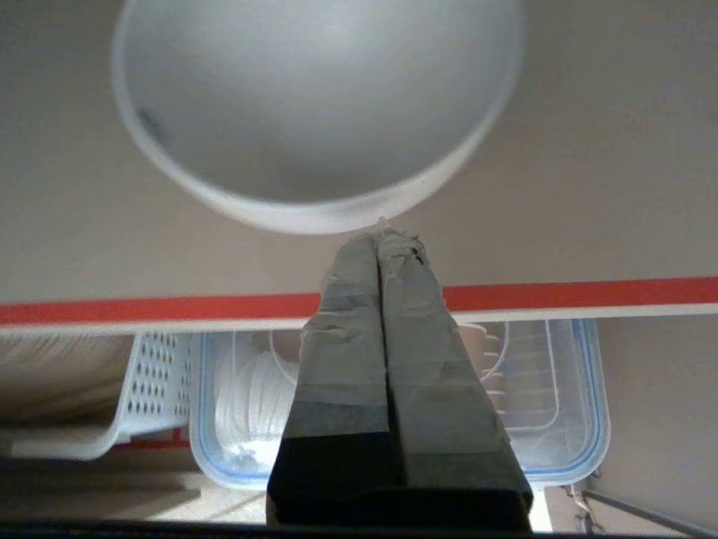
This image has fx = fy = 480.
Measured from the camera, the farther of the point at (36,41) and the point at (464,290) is the point at (36,41).
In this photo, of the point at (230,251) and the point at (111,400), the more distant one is the point at (111,400).
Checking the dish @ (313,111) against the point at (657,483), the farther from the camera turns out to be the point at (657,483).
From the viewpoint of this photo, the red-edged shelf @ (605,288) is 175 mm away.
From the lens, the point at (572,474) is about 328 mm away.
